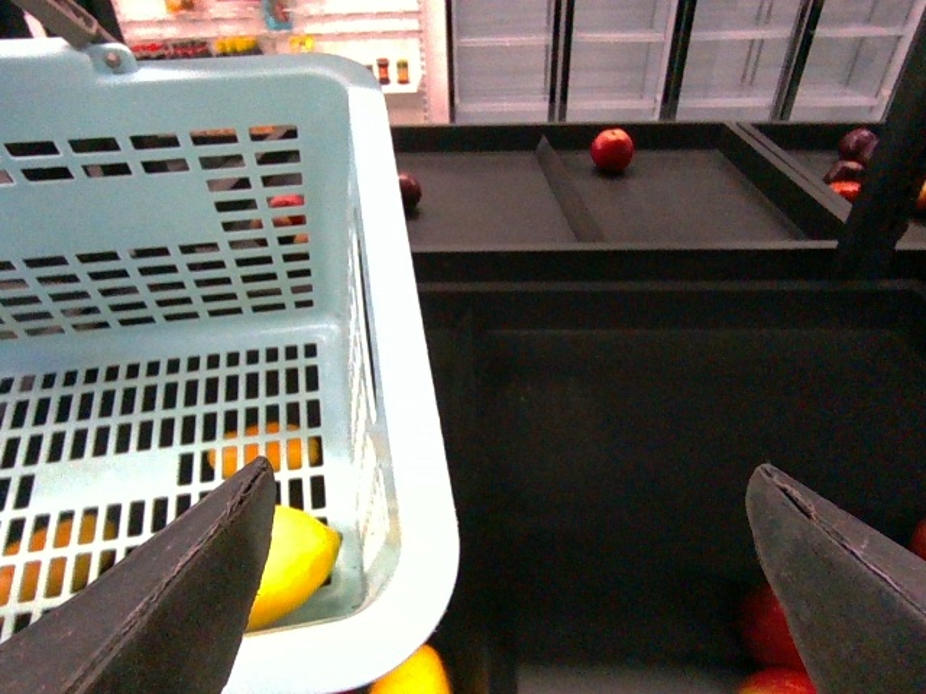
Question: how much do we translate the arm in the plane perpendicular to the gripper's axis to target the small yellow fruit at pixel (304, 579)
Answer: 8.8 cm left; 17.2 cm down

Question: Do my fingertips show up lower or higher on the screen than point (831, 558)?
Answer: higher

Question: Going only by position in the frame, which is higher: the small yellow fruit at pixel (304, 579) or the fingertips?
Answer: the fingertips

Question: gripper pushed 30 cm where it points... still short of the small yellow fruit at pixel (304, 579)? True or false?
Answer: false

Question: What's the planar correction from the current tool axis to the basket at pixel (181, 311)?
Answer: 20.1 cm left; 10.1 cm down

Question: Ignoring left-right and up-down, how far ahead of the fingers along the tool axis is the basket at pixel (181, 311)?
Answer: approx. 27.7 cm

